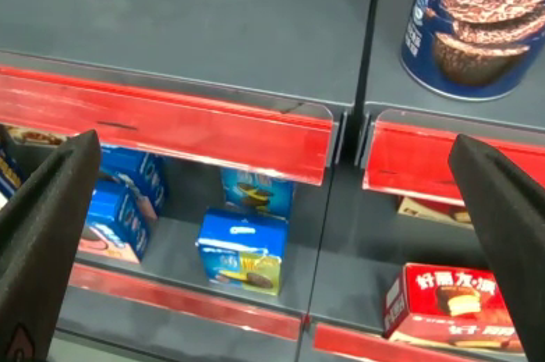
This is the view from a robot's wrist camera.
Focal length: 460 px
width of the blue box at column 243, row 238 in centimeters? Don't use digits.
ten centimetres
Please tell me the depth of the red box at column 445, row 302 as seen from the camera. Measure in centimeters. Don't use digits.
forty-eight centimetres
